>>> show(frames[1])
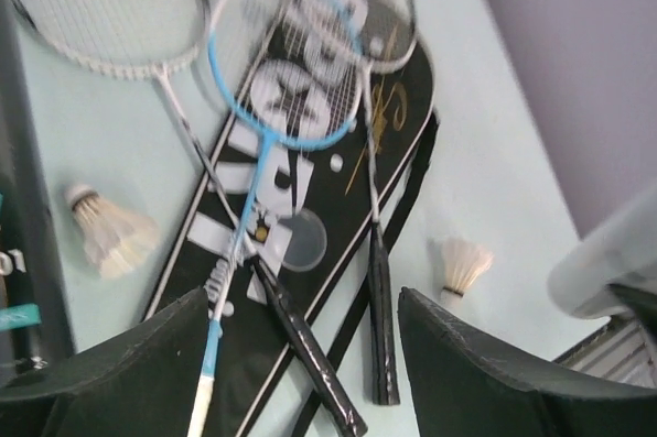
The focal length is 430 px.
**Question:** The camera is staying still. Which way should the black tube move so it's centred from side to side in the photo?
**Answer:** Right.

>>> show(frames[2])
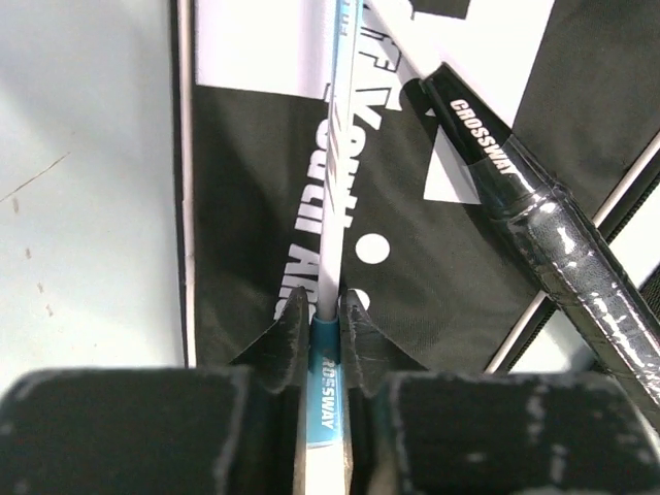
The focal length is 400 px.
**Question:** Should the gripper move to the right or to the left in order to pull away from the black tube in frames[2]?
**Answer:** Left.

